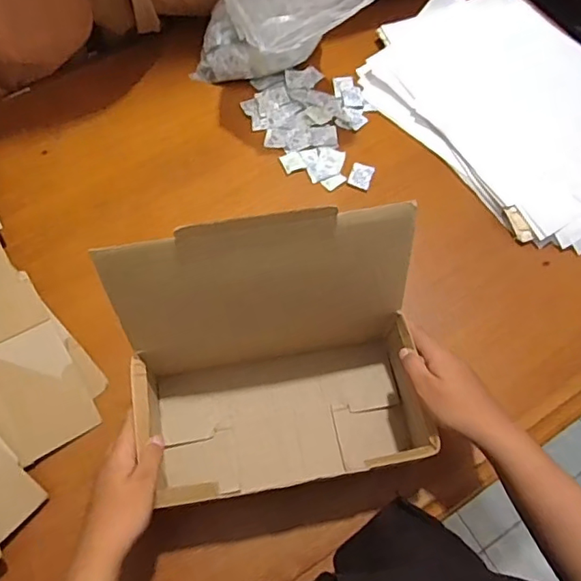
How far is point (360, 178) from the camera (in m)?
0.727
